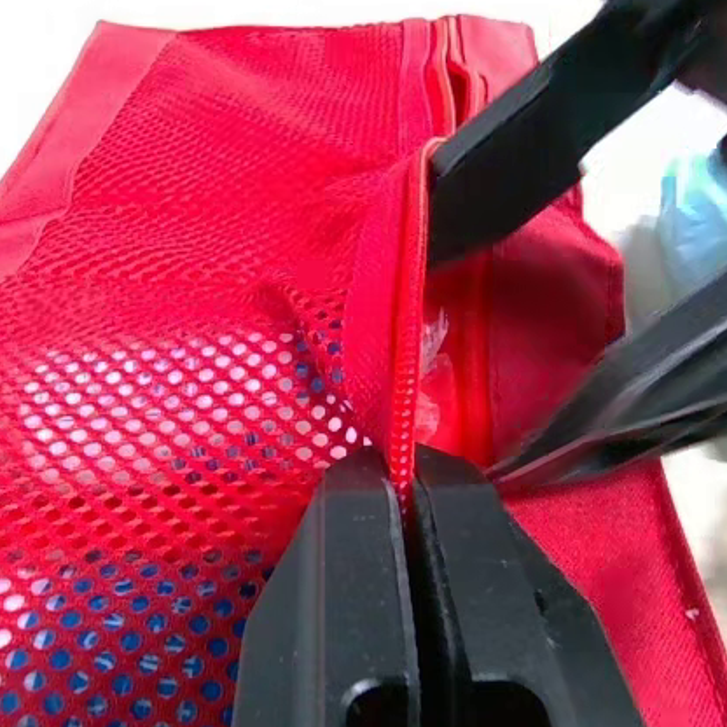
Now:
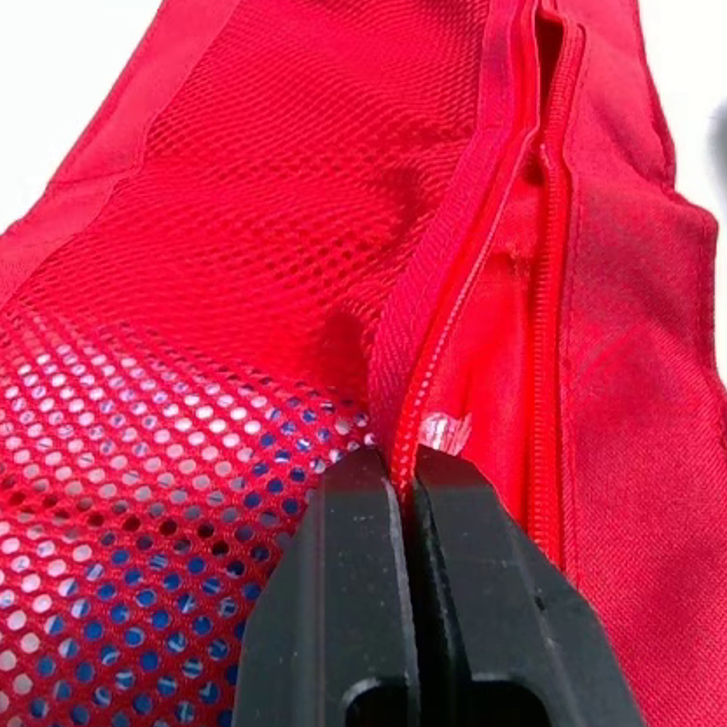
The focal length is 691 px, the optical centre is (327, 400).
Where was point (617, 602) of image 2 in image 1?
hidden
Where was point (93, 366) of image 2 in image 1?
[34, 405]
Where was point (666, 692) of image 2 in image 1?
hidden
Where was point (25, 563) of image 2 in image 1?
out of view
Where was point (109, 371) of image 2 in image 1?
[51, 410]
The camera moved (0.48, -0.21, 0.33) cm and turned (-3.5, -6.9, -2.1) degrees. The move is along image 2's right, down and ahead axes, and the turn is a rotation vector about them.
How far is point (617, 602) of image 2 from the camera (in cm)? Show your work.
Match in image 1: hidden, so can't triangulate
Depth ≈ 10.0 cm
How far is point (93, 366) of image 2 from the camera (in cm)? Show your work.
Match in image 1: (34, 405)
Lens distortion: small
Corrected for the turn = (34, 405) rotated by (3.5, 6.9, 2.1) degrees = (128, 355)
Parallax in x = 128 - 93 = 35 px
Pixels from centre = 128 - 327 = -199 px
Depth = (focal length * move right - pixels from centre * move ahead) / parallax = (691 * 0.48 - (-199) * 0.33) / 35 = (331.68 - (-65.67)) / 35 = 397.35 / 35 = 11.4 cm
